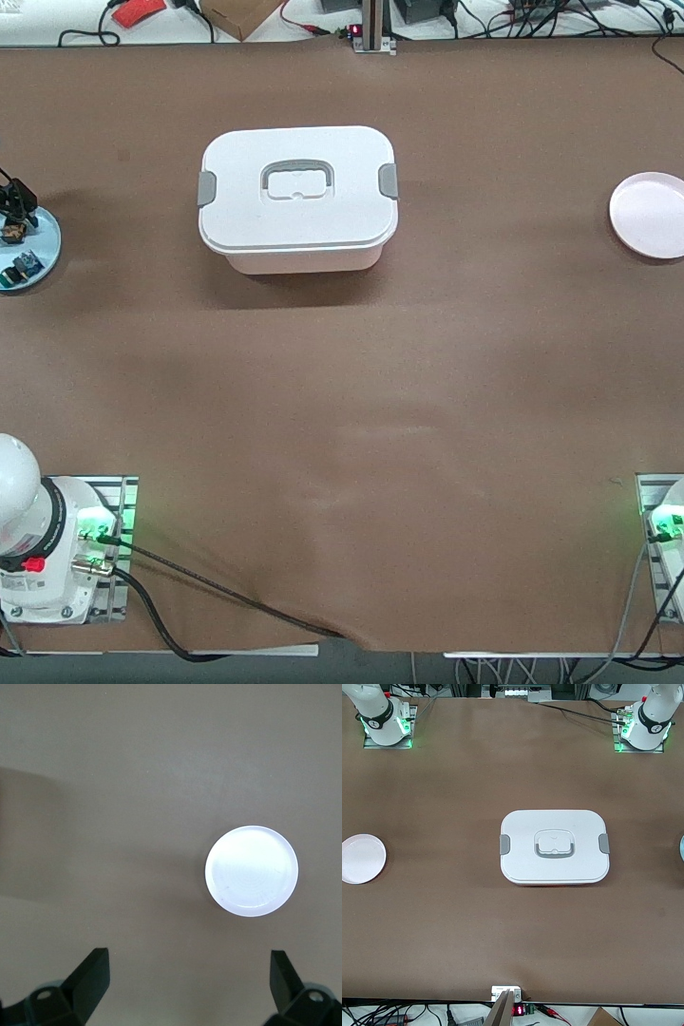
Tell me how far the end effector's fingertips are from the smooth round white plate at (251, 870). approx. 16.0 inches
